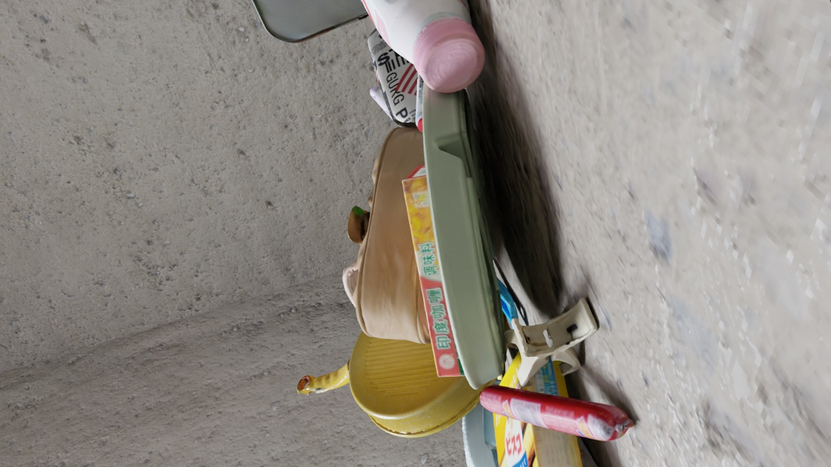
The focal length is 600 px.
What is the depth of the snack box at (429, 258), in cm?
47.1
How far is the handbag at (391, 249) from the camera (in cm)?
58.0
